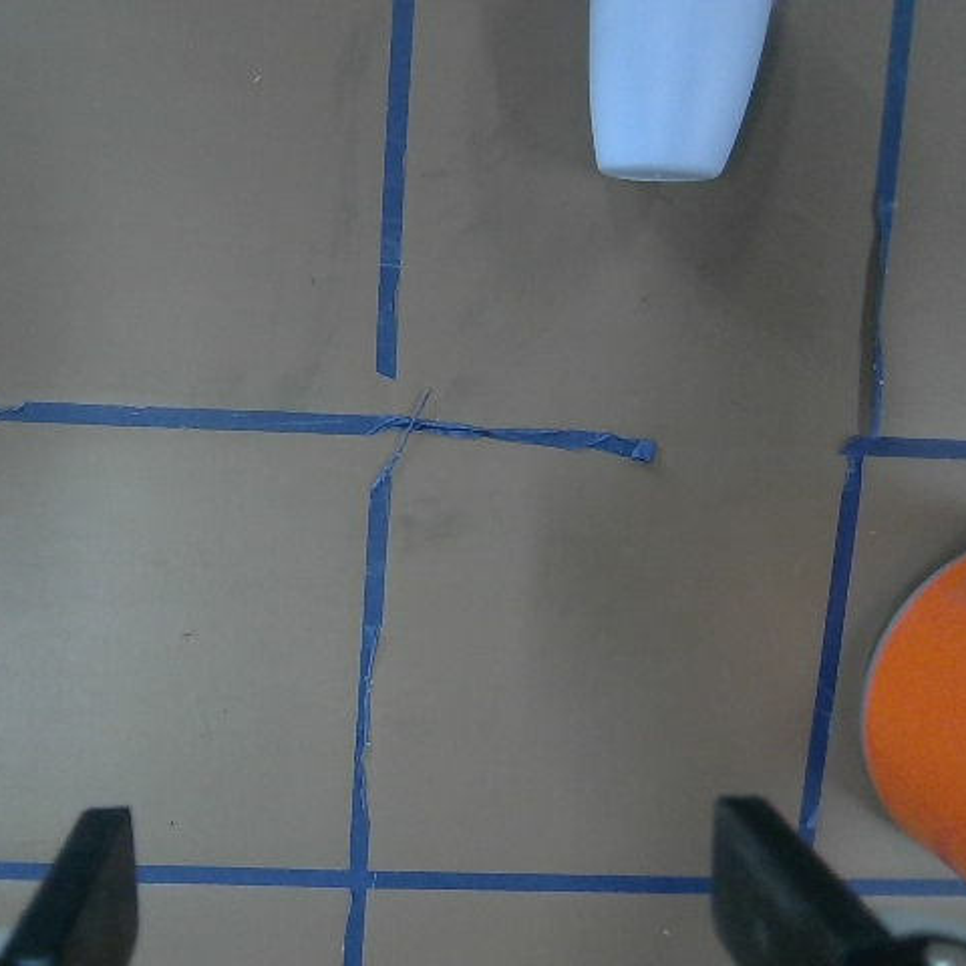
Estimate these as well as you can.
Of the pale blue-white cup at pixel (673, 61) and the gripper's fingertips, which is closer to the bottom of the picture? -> The gripper's fingertips
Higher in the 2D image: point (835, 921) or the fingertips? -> The fingertips
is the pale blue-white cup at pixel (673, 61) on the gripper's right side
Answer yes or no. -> Yes
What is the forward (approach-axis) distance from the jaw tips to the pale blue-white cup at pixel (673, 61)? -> 24.0 centimetres
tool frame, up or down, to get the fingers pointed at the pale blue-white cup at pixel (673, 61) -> Up
